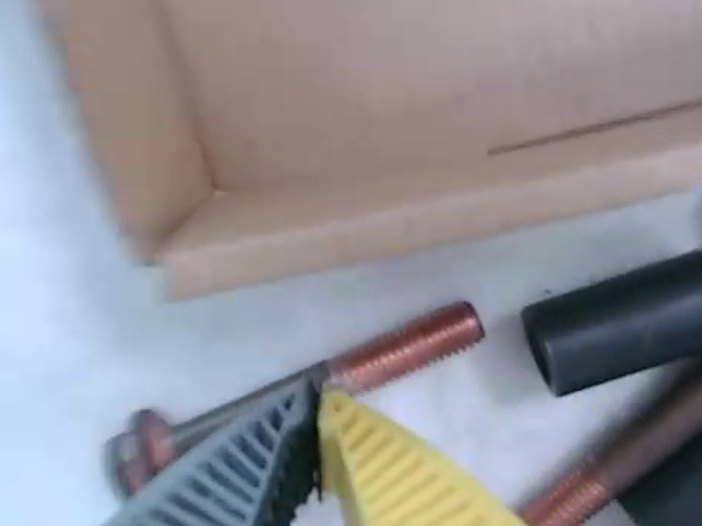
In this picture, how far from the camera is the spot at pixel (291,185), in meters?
0.127 m.

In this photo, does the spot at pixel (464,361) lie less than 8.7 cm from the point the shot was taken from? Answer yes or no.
No.

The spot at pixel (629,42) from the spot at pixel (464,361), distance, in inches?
2.7 in.

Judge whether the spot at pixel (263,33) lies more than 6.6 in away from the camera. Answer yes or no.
No.

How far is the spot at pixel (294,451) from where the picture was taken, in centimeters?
11.2 cm.

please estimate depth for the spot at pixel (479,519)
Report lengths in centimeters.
9.5 cm.

